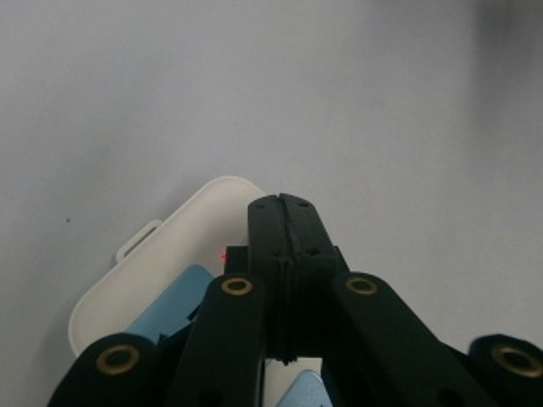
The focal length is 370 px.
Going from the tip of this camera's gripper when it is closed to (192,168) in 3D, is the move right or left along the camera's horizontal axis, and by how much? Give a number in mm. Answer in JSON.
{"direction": "left", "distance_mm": 33}

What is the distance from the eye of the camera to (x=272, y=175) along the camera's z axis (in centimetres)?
15.5

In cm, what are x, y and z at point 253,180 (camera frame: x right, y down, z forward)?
(-0.8, -0.9, 15.2)

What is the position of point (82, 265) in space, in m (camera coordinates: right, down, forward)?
(-0.067, 0.022, 0.125)

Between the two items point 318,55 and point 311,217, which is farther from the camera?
point 318,55

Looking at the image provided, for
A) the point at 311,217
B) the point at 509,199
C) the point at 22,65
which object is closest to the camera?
the point at 311,217

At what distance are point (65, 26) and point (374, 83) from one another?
0.15m

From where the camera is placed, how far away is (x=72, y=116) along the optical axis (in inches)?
5.66

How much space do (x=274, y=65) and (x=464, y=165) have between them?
10.2 cm

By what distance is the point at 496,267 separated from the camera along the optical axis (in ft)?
0.54

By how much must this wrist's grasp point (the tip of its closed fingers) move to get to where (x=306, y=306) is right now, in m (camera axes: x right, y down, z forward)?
(0.006, 0.013, -0.038)

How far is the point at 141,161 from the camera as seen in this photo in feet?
0.47

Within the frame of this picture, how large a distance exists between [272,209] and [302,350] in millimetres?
36

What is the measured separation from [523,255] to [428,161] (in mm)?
57

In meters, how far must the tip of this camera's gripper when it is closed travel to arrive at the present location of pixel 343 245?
0.05

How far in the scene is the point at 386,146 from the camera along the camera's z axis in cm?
17.4

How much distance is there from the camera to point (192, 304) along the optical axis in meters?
0.10

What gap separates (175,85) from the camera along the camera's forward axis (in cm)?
16.0

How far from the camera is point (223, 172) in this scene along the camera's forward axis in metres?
0.15

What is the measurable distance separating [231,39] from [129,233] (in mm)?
105

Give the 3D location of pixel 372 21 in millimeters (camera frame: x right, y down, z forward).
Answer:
(54, -98, 202)

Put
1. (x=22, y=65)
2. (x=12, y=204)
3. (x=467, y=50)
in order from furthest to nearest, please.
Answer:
1. (x=467, y=50)
2. (x=22, y=65)
3. (x=12, y=204)

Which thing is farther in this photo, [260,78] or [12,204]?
[260,78]

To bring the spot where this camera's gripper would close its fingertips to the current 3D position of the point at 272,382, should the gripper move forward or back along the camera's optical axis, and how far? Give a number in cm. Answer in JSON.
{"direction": "back", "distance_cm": 2.8}

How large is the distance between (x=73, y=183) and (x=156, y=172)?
0.03m

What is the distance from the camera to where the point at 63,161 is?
0.447ft

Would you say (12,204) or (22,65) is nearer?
(12,204)
